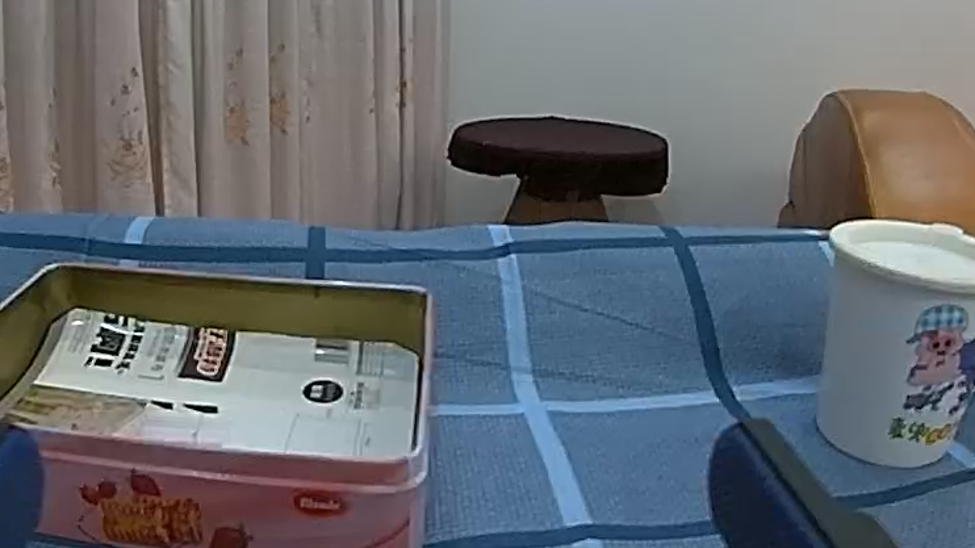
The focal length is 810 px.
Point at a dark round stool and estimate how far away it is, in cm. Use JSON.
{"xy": [566, 162], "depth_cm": 206.0}
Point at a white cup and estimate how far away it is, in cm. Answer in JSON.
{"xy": [924, 298], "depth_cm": 28.0}
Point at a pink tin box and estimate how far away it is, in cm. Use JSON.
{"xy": [209, 417], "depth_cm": 35.3}
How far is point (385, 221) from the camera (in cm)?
256.3
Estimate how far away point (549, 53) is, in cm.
260.8
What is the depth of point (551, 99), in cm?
263.7
